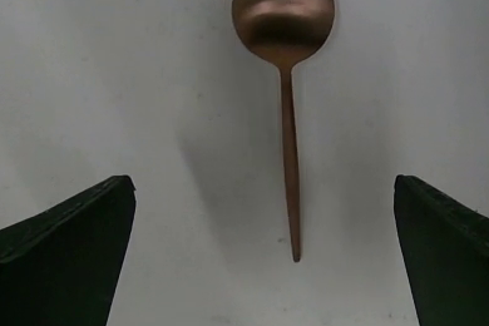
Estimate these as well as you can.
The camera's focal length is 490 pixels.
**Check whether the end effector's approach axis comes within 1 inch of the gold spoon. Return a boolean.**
False

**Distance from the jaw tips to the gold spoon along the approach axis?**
Approximately 1.3 inches

